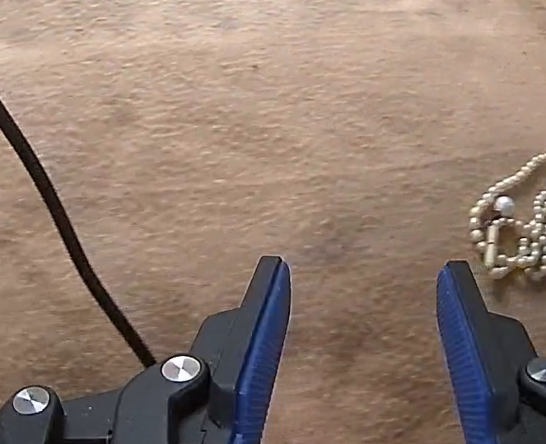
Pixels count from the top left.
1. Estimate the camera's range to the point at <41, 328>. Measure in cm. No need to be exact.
14 cm.
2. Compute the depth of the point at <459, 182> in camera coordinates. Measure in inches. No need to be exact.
8 in, roughly.
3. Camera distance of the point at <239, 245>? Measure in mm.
Looks like 166 mm.
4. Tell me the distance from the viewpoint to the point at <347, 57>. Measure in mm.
The depth is 204 mm.
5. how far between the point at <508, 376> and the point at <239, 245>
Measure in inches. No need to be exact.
About 4 in.
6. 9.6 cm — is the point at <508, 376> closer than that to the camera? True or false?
true
